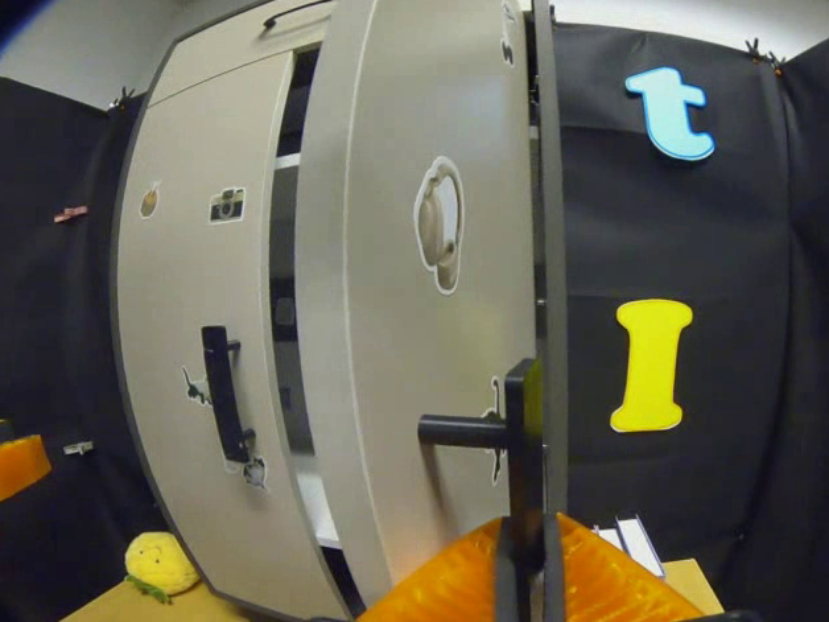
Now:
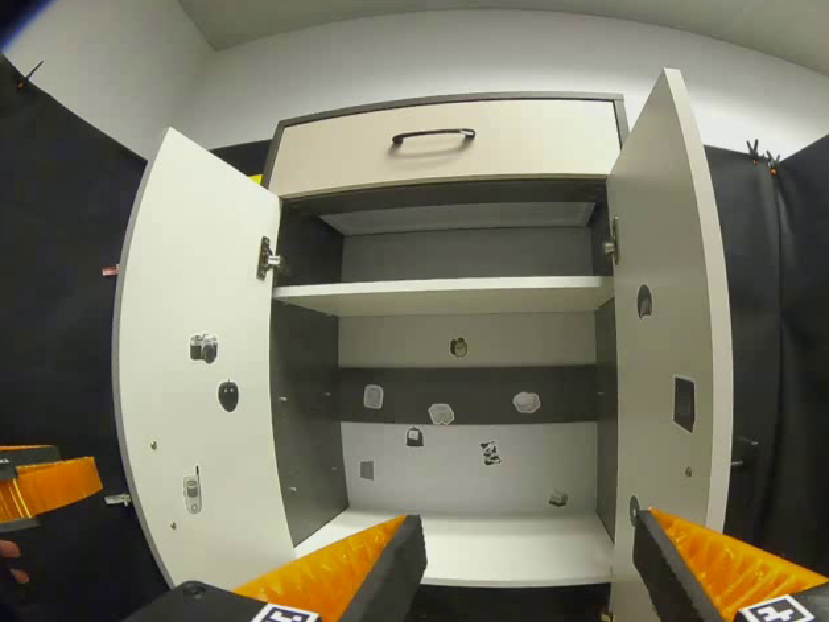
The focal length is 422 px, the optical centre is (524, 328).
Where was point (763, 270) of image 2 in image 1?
[768, 176]
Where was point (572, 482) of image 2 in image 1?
hidden
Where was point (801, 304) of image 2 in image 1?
[814, 217]
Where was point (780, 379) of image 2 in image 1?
[791, 306]
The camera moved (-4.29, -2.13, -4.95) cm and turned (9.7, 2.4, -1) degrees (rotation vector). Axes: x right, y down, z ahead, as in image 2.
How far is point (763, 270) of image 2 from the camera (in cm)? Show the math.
Same point in image 1: (768, 176)
Lens distortion: too large to triangulate
Estimated depth ≈ 35.1 cm
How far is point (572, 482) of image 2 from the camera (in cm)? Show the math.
Same point in image 1: hidden, so can't triangulate
Estimated depth ≈ 24.3 cm
